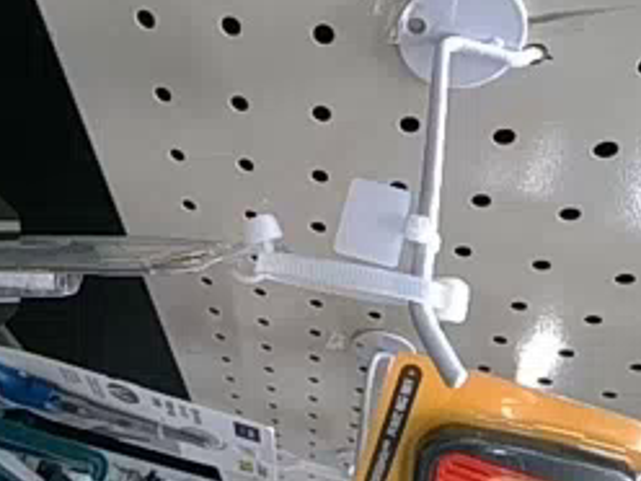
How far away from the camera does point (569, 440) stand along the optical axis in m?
0.21

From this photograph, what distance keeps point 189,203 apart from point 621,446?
0.621ft

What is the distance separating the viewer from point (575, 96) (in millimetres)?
171

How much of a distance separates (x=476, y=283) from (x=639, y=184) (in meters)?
0.07

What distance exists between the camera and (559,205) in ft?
0.66

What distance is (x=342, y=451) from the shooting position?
0.43m

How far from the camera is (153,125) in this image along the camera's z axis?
21.2 centimetres

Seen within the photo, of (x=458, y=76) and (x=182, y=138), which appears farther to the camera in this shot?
(x=182, y=138)

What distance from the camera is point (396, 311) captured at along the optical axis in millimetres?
270

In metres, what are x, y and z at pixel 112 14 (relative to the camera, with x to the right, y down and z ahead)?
(-0.069, -0.075, 0.179)

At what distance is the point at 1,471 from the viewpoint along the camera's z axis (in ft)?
1.30

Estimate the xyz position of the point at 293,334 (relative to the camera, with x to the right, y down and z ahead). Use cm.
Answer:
(-1.6, 5.3, 31.1)

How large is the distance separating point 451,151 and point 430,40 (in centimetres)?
4.3

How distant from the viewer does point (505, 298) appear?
0.24 m

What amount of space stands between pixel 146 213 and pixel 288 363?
0.14m

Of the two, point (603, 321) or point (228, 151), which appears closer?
point (228, 151)
